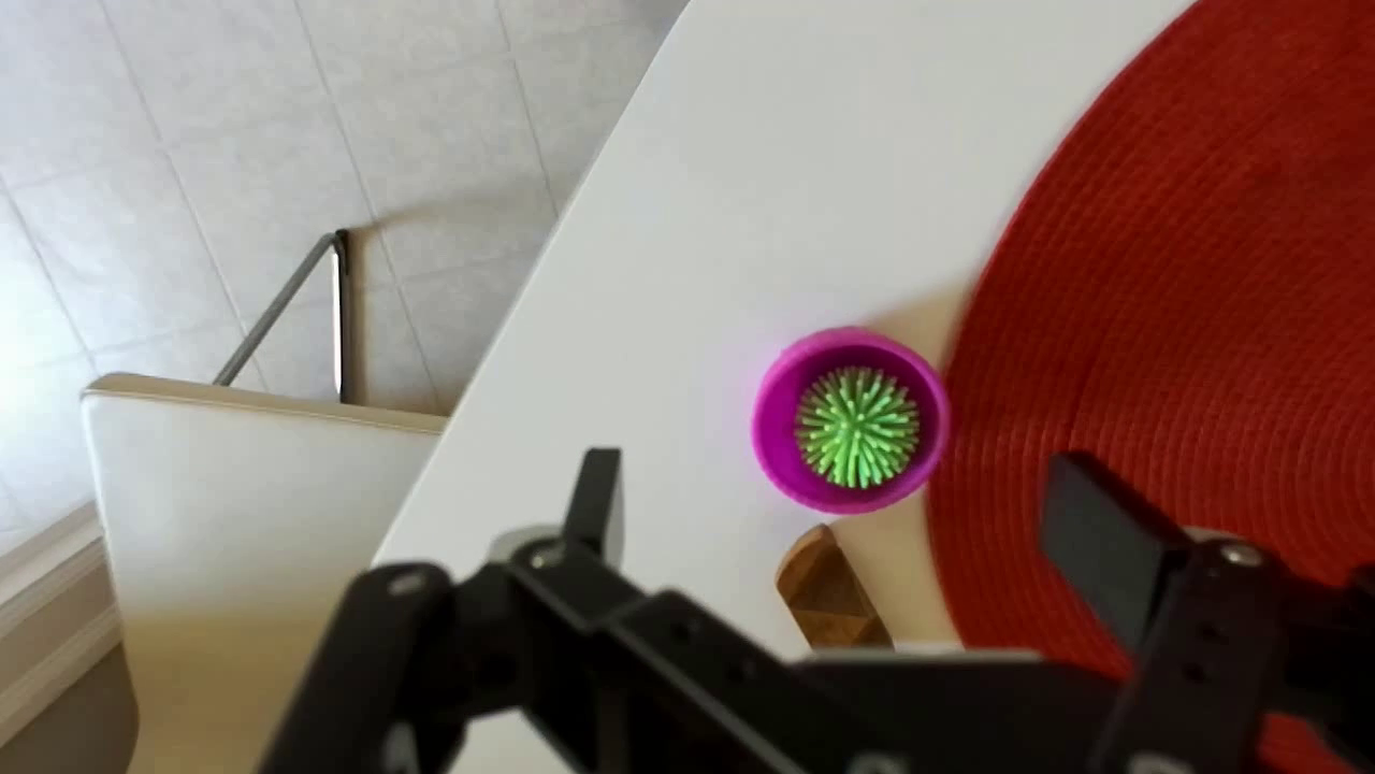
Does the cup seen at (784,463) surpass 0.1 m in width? Nope
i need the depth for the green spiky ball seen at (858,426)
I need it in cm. 23.7 cm
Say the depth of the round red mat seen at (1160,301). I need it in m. 0.247 m
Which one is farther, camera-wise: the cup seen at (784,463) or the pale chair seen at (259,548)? The pale chair
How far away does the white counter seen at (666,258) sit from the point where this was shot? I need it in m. 0.253 m
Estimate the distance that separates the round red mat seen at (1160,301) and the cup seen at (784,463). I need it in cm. 12.8 cm
